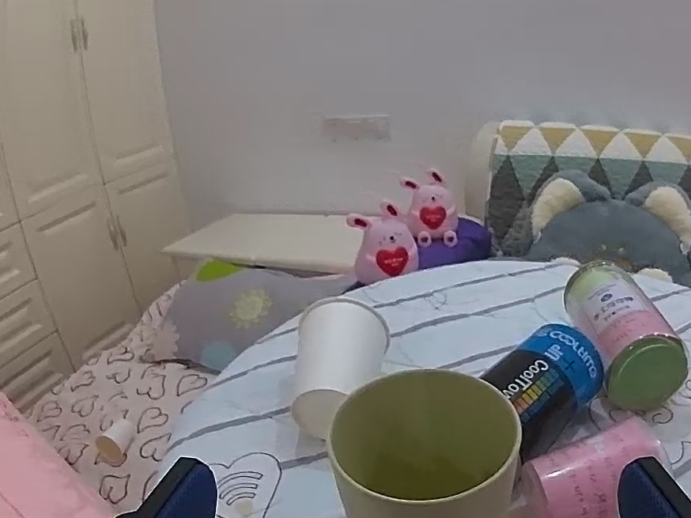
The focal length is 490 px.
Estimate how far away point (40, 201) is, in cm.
130.3
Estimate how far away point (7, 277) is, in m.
1.228
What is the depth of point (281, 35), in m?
1.371
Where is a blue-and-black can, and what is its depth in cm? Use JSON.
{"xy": [553, 373], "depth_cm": 28.5}
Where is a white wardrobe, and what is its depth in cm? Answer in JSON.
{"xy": [13, 234], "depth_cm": 122.7}
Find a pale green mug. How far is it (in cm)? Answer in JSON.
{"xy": [422, 448], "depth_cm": 23.4}
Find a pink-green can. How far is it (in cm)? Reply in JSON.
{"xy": [646, 359], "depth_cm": 30.1}
